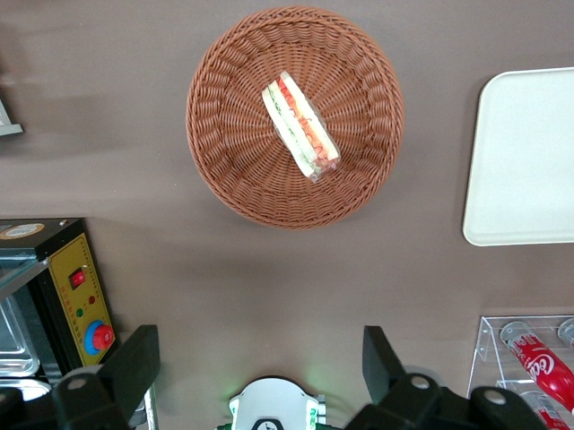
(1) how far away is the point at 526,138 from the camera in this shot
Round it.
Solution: ~20 inches.
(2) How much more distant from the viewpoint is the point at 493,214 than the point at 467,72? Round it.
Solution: ~3 inches.
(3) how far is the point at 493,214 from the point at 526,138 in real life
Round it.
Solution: ~5 inches.
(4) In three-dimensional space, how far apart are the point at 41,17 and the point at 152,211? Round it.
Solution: ~12 inches.
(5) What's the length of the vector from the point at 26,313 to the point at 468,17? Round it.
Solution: ~30 inches.
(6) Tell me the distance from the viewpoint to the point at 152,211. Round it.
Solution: ~23 inches.
